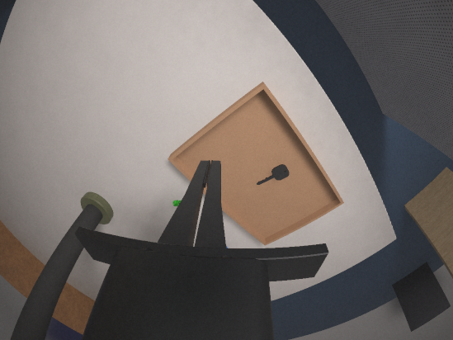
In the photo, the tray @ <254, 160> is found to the right of the gripper.
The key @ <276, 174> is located 0.209 meters from the end effector's fingertips.
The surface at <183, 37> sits 0.201 meters from the gripper's fingertips.
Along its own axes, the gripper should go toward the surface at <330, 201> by 0.206 meters to the right and 0.191 meters down.
